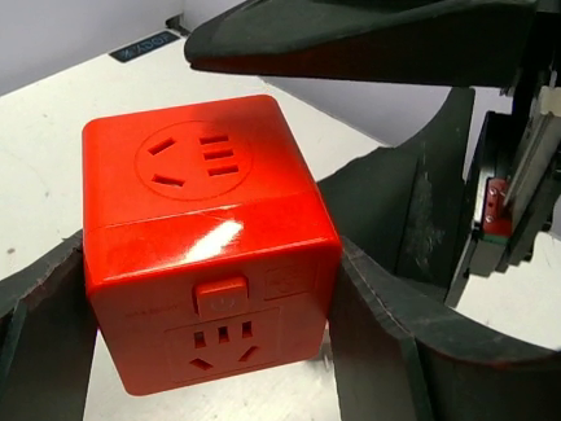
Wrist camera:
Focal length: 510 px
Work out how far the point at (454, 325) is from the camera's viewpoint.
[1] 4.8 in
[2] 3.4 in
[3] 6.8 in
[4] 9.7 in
2
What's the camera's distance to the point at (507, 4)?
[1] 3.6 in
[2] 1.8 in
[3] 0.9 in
1
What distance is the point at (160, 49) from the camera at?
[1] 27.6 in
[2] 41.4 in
1
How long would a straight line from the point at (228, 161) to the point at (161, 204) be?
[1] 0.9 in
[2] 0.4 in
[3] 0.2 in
1
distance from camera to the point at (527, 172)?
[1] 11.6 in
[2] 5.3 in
2
